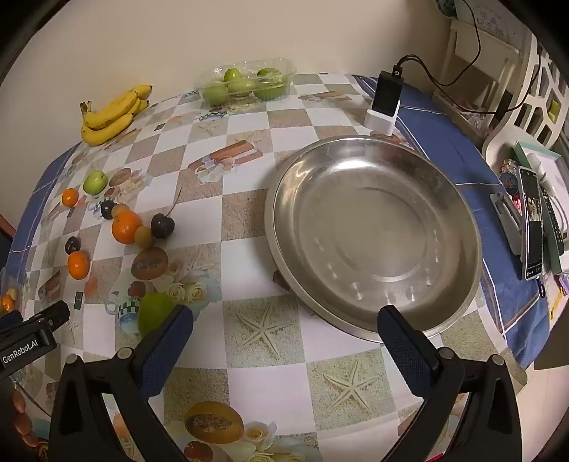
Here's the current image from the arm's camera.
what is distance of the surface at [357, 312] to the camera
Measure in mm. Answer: About 176mm.
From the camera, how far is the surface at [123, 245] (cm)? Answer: Somewhere near 22.5cm.
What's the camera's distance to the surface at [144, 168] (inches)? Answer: It's about 11.3in away.
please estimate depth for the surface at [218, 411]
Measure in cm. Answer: Roughly 13.9cm from the viewpoint.
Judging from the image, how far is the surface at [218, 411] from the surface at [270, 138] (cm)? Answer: About 33.6cm, straight-line.
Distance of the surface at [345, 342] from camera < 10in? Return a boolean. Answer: true
